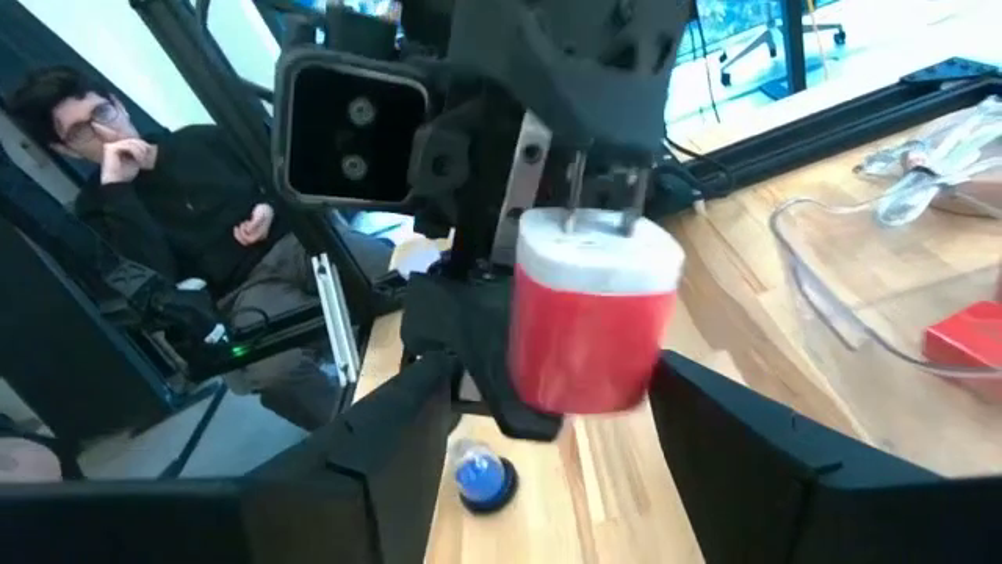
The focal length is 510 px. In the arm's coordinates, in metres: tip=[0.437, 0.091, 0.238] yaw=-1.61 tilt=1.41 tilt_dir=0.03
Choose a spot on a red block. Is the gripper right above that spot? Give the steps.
Red block: at (962, 343)
Spot straight below the gripper: (559, 367)
Gap right in the picture ≈ 0.190 m
Gap up in the picture ≈ 0.155 m
Picture right, in the arm's axes = (cos(yaw), sin(yaw)) = (cos(-1.61), sin(-1.61)) = (-0.039, -0.999)
Picture up, in the arm's axes = (-sin(yaw), cos(yaw)) = (0.999, -0.039)
Move = gap right × picture right + gap up × picture up = 0.190 × (-0.039, -0.999) + 0.155 × (0.999, -0.039) = (0.147, -0.196) m
New position = tip + move = (0.437, 0.091) + (0.147, -0.196) = (0.584, -0.105) m
Length of the move = √(0.147² + (-0.196)²) = 0.245 m
Lined up (within 0.02 m)? 0.245 ≥ 0.02, so no
